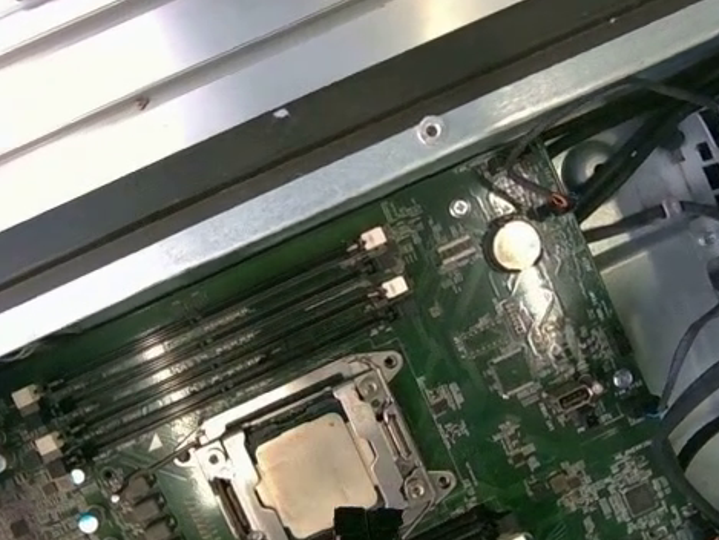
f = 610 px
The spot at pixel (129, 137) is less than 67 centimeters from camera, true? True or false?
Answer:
True.
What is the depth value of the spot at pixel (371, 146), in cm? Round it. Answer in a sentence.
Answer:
Seen from the camera, the spot at pixel (371, 146) lies at a depth of 10 centimeters.
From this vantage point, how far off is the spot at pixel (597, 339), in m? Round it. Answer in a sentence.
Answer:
The camera is separated from the spot at pixel (597, 339) by 0.26 meters.
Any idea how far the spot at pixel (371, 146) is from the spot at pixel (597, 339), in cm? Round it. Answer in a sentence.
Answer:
Taking depth into account, the spot at pixel (371, 146) and the spot at pixel (597, 339) are 19 centimeters apart.
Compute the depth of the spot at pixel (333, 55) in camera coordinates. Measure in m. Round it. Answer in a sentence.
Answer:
The distance from the camera to the spot at pixel (333, 55) is 0.28 meters.
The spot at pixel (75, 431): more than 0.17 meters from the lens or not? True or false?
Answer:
True.
